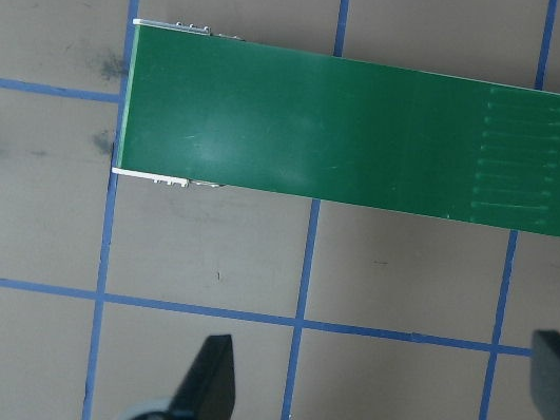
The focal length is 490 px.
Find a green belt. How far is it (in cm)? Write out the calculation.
Pixel: (224, 111)
Opposite edges: (394, 209), (416, 71)
Size in pixels = √((416 − 394)² + (209 − 71)²) = 140 px
Physical size ≈ 14.6 cm
Depth = focal length × physical size / size in pixels = 490 × 14.6 / 140 = 51.1 cm
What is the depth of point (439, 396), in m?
0.60
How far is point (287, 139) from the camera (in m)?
0.51
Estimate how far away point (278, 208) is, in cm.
58.7
